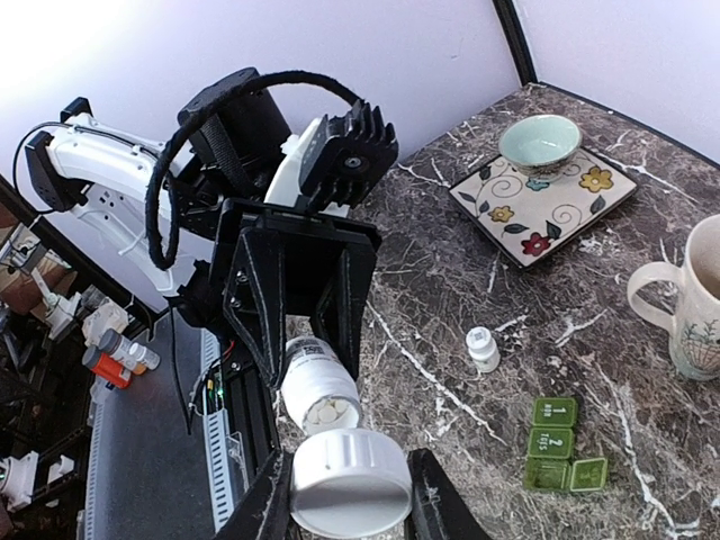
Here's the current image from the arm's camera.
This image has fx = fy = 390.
Q: As the camera sees it, on which side, left or right, is the cap located at x=351, y=473 free to be touched without a sideways swipe also catching the bottle located at x=484, y=351?
A: left
Q: A list of the two items meant to run from right to left was accidentally written left to right. Which item heads that mistaken list, the bottle located at x=484, y=351 or the cap located at x=351, y=473?
A: the cap
